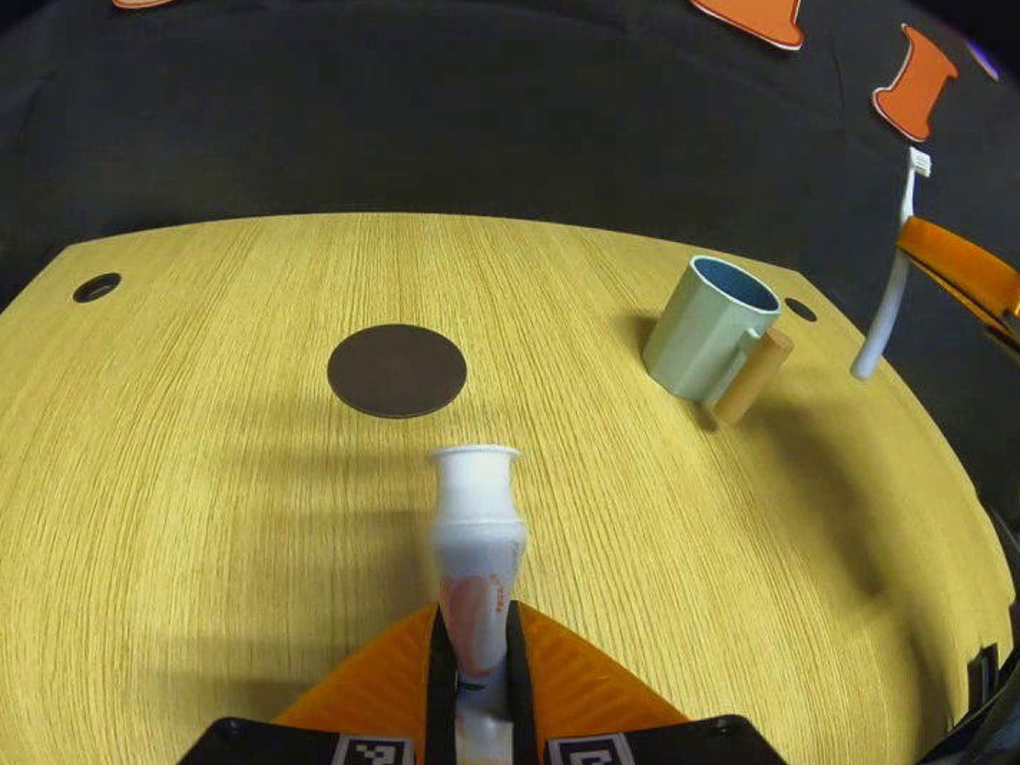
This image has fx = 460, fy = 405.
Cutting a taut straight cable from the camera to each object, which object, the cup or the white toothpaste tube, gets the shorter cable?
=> the white toothpaste tube
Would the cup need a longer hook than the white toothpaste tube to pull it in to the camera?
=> yes
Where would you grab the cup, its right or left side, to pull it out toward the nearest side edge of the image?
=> right
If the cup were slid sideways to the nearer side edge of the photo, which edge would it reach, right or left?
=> right
